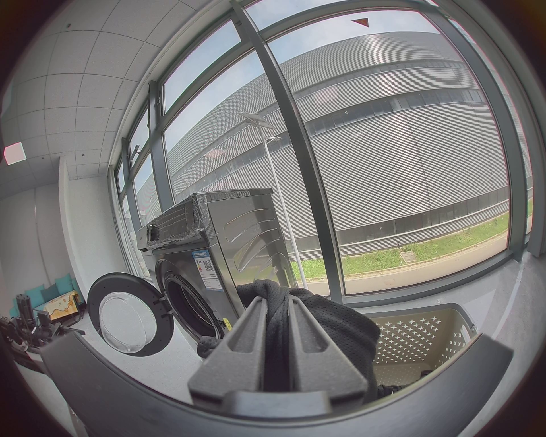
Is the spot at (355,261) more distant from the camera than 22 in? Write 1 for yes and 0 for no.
1
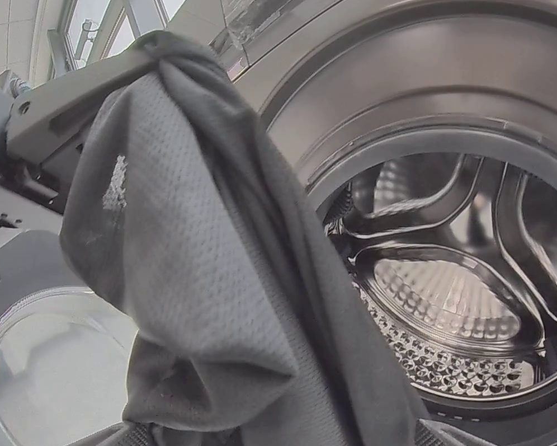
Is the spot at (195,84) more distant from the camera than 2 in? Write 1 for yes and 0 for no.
1
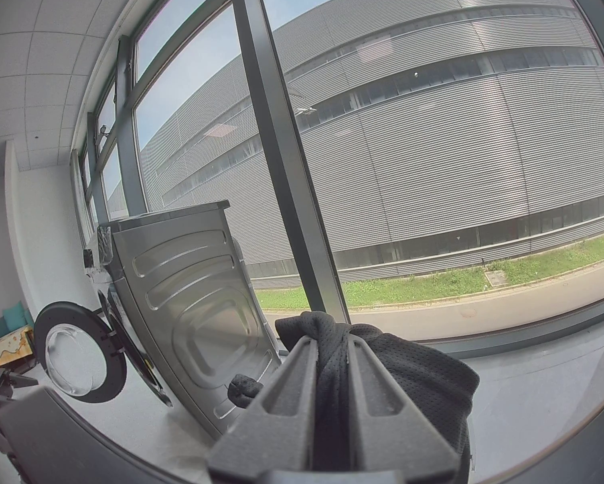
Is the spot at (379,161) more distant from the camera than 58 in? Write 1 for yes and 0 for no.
0
